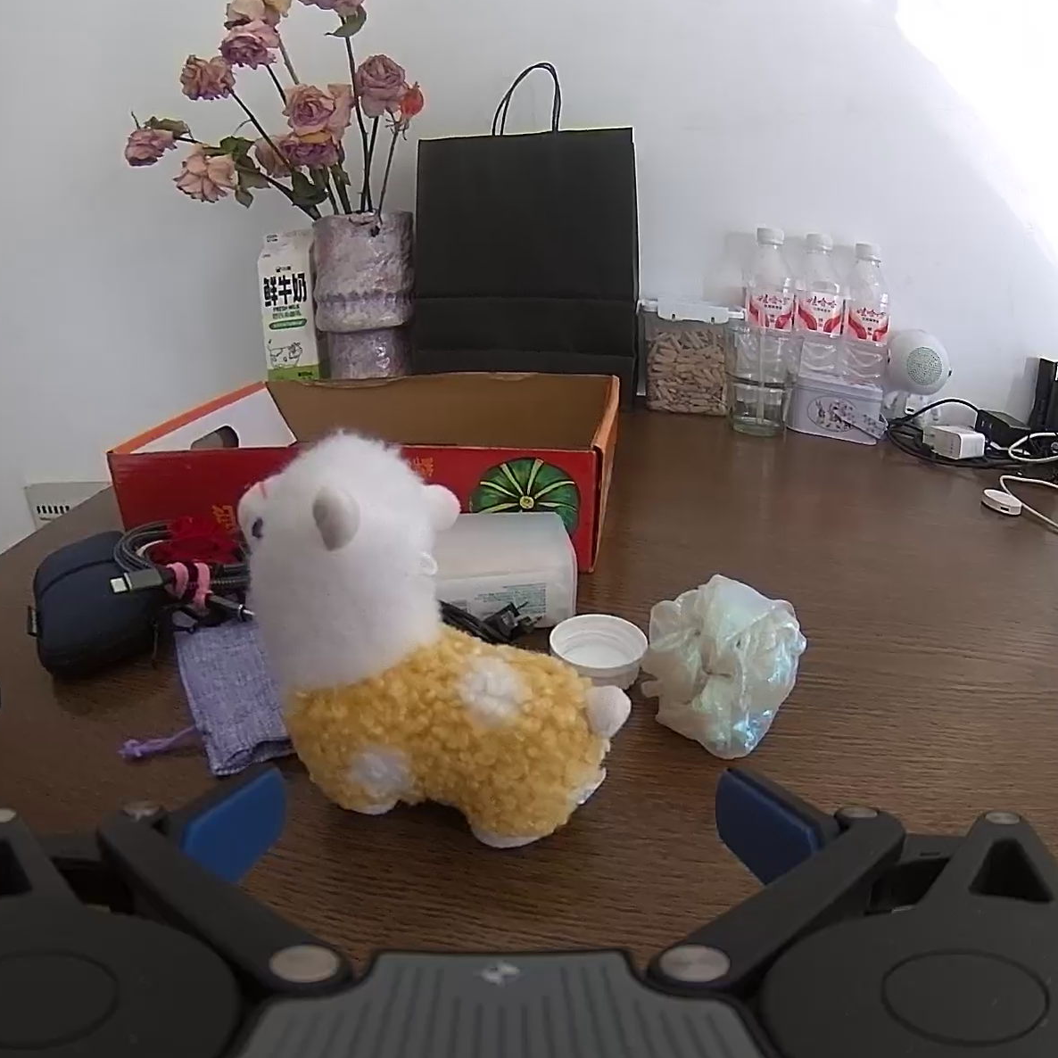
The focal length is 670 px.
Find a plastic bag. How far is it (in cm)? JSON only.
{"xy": [726, 646], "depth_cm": 22.5}
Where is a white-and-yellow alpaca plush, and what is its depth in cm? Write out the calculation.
Pixel: (400, 706)
Opposite edges: (253, 488), (551, 832)
Size in pixels = √((551 - 253)² + (832 - 488)²) = 455 px
True size ≈ 13.9 cm
Distance = focal length · true size / size in pixels = 670 · 13.9 / 455 = 20.5 cm
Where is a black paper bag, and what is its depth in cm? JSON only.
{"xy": [528, 223], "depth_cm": 64.9}
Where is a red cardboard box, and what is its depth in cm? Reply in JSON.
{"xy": [479, 452], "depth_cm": 34.7}
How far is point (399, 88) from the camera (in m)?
0.537
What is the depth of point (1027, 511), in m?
0.473
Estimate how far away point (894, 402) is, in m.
0.682
